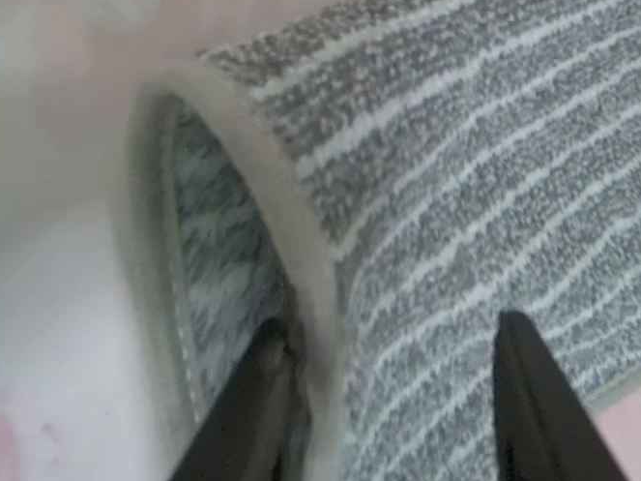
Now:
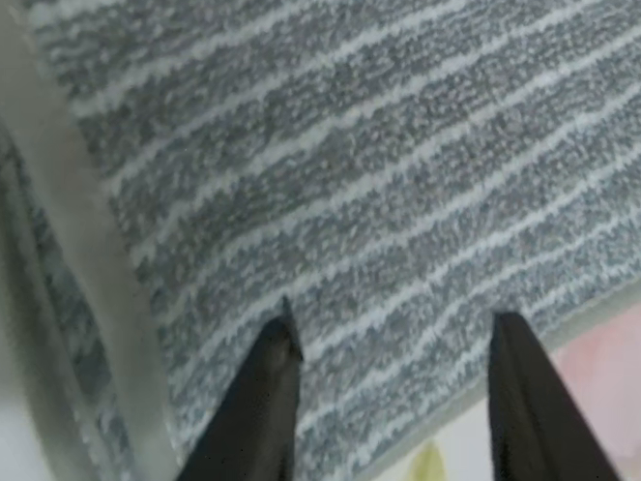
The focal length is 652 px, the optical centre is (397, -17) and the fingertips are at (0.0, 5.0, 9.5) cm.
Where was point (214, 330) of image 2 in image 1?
[365, 440]
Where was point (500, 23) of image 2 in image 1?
[566, 140]
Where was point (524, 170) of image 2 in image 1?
[583, 273]
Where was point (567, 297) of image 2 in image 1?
[594, 378]
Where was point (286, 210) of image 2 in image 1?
[421, 321]
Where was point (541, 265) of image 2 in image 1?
[580, 351]
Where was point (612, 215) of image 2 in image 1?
[638, 308]
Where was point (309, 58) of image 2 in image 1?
[446, 181]
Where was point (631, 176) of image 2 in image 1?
out of view
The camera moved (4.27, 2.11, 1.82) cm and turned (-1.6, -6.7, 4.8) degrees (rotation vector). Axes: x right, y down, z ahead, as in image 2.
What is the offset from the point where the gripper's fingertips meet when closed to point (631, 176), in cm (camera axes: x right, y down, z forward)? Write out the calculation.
In image 1: out of view, so can't triangulate
Depth by eye ≈ 17.6 cm
Right of the camera ≈ 6.3 cm
Down from the camera ≈ 4.9 cm
Offset = (right, down, depth) - fingertips = (6.3, 4.9, 17.6) - (0.0, 5.0, 9.5) = (6.3, -0.1, 8.1) cm
Between the fingers? no
